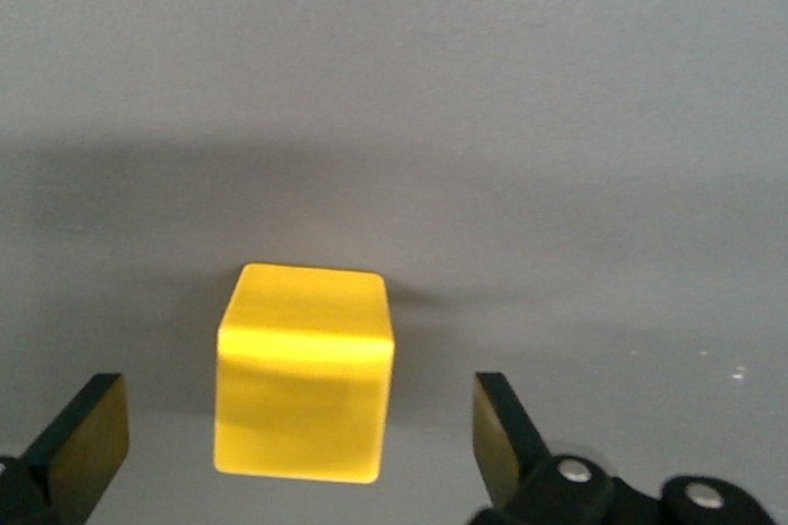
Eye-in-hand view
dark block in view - No
